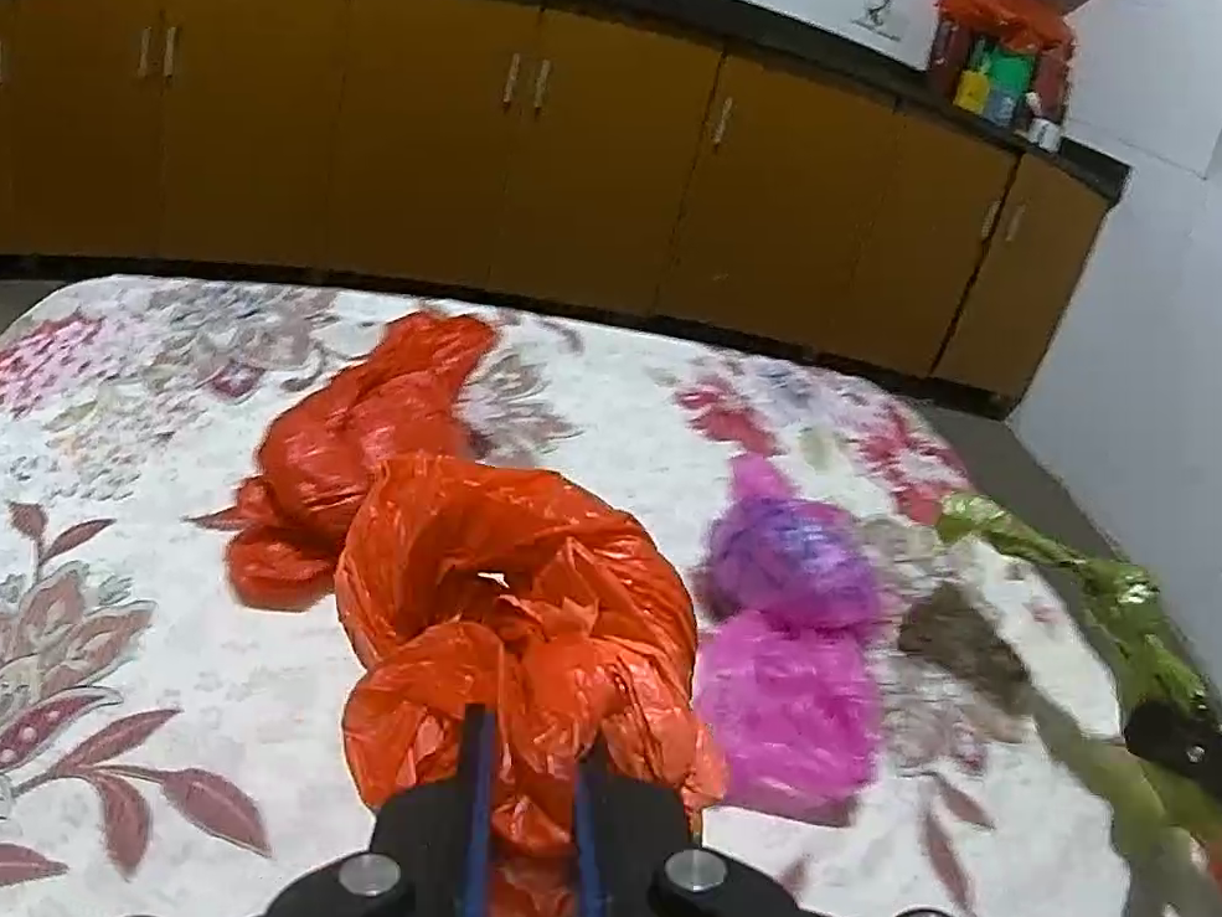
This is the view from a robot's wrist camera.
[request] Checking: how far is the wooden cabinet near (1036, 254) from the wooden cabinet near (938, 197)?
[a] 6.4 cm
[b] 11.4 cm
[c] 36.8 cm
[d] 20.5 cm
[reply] c
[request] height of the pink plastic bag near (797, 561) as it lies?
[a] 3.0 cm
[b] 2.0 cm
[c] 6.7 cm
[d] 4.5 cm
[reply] d
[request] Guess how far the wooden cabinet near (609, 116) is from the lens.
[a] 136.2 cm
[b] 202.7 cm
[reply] a
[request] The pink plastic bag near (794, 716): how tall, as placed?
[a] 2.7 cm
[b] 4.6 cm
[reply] a
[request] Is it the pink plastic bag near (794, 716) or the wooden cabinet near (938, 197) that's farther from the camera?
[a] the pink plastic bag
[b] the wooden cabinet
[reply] b
